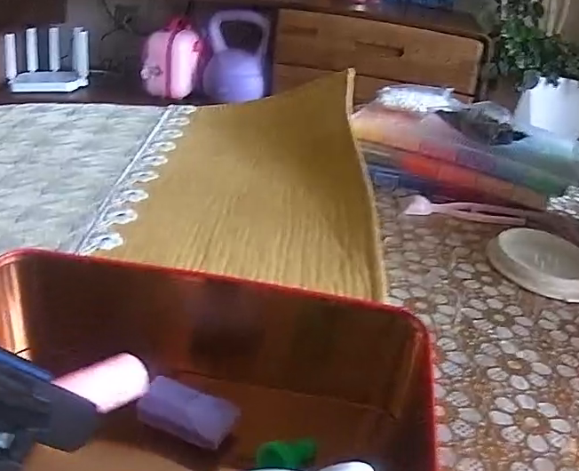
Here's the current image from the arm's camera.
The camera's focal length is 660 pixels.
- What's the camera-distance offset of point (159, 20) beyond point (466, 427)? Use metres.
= 1.599
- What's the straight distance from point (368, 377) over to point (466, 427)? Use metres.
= 0.064
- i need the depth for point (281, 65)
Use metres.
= 1.625
